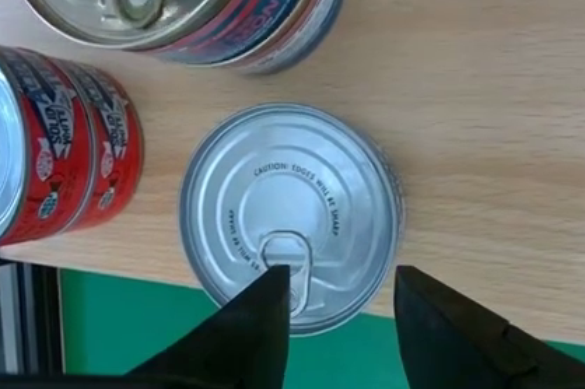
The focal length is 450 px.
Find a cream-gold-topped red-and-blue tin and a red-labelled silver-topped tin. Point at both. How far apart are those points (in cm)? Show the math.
Cream-gold-topped red-and-blue tin: pixel (182, 0), depth ≈ 11.2 cm
Red-labelled silver-topped tin: pixel (0, 139), depth ≈ 16.5 cm
Offset across the image ≈ 8.6 cm
Depth offset = 16.5 - 11.2 = 5.3 cm
Straight-line distance = √(offset across the image² + depth offset²) = √(8.6² + 5.3²) = 10.1 cm
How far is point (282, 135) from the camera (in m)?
0.162
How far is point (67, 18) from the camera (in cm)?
12.2
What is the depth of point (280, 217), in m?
0.169
